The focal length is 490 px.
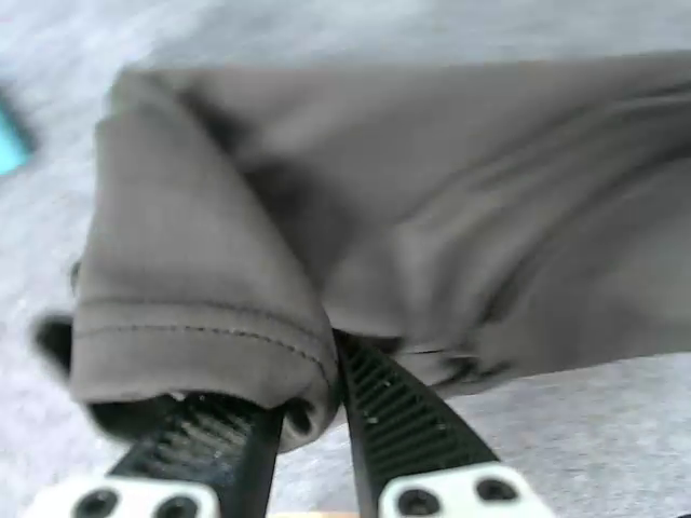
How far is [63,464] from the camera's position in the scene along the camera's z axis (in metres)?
0.249

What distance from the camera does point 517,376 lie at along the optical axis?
20.3 cm

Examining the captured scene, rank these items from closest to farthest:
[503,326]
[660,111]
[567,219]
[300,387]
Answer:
[300,387], [660,111], [567,219], [503,326]

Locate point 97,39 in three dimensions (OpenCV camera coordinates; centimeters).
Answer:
(-7.2, -6.5, 14.9)

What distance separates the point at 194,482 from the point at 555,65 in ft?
0.473

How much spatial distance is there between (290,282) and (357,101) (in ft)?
0.223

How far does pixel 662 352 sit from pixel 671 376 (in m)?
0.029

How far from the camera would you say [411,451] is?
0.082 meters

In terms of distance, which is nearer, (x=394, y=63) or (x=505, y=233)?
(x=394, y=63)

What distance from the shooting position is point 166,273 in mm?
109

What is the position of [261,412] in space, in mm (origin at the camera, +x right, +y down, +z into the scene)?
(-14, 31, 96)

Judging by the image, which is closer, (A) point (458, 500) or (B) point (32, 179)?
(A) point (458, 500)

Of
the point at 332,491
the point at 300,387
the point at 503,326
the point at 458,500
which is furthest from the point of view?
the point at 332,491

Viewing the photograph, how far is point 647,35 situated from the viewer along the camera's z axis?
0.144 metres

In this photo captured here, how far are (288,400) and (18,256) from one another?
143 mm

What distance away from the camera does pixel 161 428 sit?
0.087 m

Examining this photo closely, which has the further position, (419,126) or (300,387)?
(419,126)

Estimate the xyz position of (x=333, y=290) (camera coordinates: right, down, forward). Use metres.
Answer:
(0.000, 0.014, 0.184)

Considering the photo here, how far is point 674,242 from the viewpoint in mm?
170

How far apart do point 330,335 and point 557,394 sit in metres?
0.151

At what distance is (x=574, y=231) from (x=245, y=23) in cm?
12.8

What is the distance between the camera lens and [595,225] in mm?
169

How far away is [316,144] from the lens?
0.158 meters
